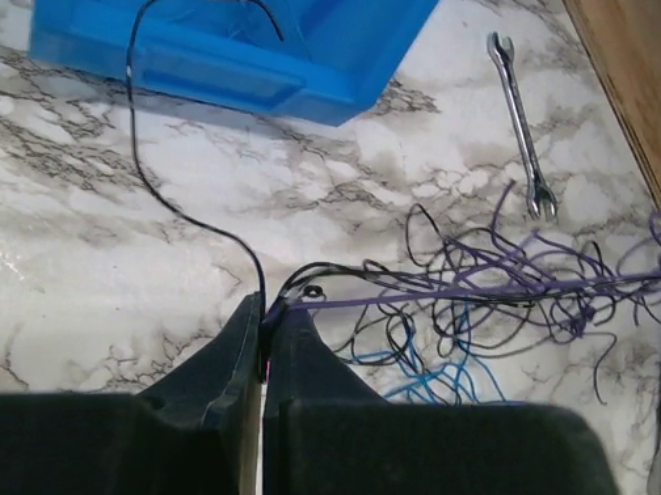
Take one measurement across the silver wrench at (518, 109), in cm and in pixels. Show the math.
Actual size ≈ 14.3 cm
Endpoints: (500, 37), (544, 214)
Apparent size = √((544 − 500)² + (214 − 37)²) = 182 px
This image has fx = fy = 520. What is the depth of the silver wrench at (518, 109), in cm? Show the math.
Distance from the camera = focal length × actual size ÷ apparent size = 520 × 14.3 ÷ 182 = 40.9 cm
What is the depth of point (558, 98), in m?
0.428
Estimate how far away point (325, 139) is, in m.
0.305
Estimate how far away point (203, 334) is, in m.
0.253
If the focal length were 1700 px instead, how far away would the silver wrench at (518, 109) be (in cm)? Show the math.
Distance from the camera = focal length × actual size ÷ apparent size = 1700 × 14.3 ÷ 182 = 133.6 cm
